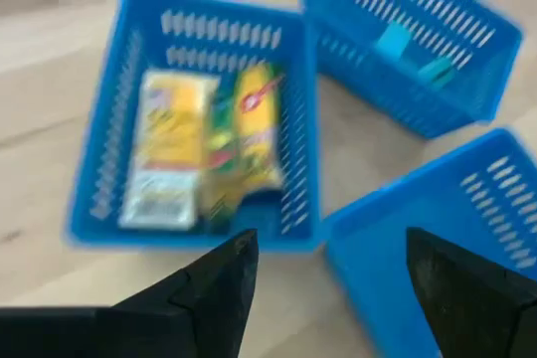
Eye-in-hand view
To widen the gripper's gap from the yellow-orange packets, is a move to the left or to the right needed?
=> right
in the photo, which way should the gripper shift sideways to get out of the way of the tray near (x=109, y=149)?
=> right
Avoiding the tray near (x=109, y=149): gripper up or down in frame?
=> down
